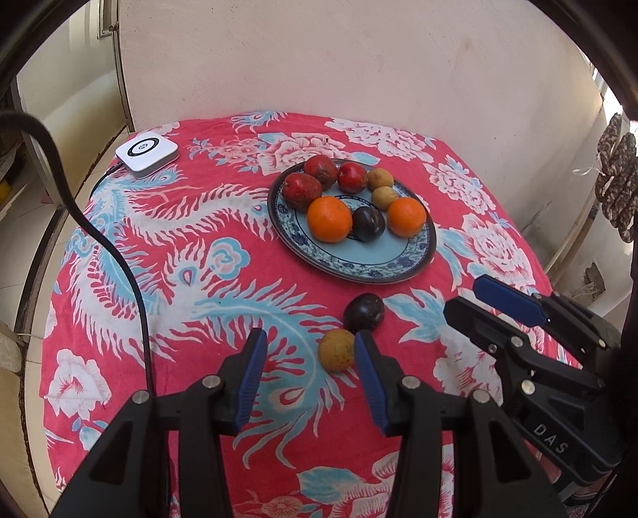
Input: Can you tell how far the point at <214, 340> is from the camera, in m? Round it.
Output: 0.14 meters.
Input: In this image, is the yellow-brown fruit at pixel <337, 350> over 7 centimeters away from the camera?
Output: Yes.
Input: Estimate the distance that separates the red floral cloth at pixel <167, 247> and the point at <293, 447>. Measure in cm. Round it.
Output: 16 centimeters.
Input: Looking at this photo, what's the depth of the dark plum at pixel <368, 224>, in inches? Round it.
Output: 7 inches.
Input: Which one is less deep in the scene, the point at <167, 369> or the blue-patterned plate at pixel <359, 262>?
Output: The point at <167, 369>.
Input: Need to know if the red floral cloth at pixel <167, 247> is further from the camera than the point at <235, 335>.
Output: Yes.
